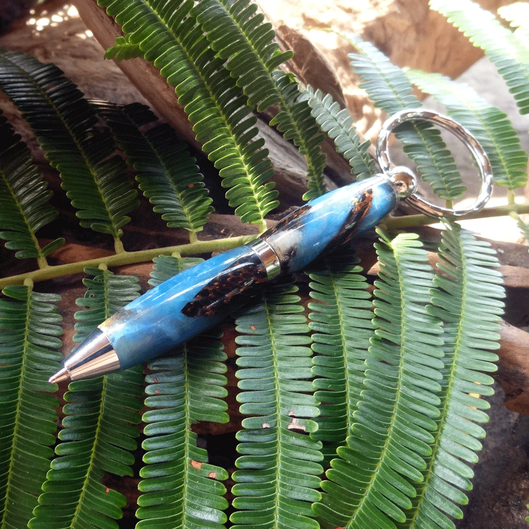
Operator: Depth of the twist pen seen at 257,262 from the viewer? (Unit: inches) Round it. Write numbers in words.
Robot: six inches
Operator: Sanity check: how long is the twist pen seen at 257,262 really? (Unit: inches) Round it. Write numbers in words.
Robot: four inches
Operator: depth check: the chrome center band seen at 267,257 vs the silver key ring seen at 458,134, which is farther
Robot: the silver key ring
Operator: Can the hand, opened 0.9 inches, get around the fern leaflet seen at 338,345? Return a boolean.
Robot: true
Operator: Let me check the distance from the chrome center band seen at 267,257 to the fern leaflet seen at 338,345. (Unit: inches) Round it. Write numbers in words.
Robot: one inch
